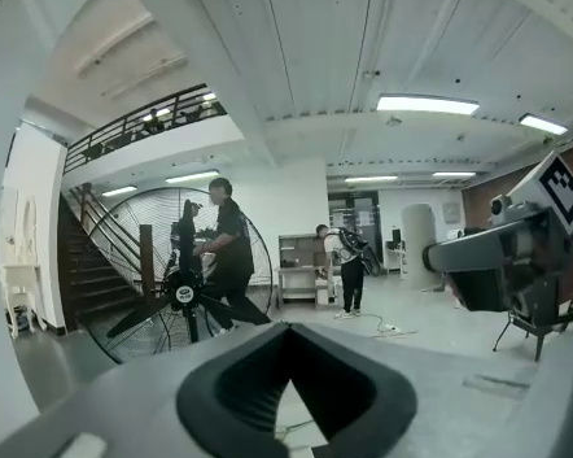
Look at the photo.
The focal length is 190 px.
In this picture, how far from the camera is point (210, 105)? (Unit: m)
Maybe 2.89 meters.
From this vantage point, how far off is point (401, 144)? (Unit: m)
Close to 3.23 meters.
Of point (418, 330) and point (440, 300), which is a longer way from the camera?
Point (440, 300) sits farther back.
